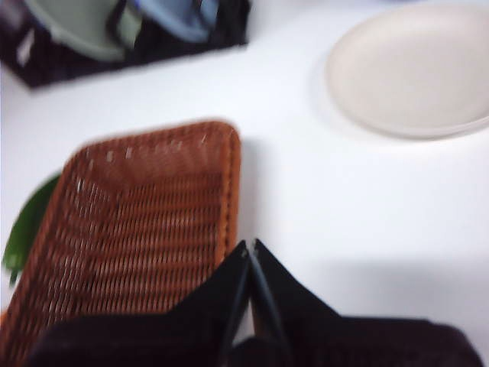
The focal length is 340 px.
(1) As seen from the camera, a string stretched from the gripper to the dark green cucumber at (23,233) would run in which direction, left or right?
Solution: left
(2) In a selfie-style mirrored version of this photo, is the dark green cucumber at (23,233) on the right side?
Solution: yes
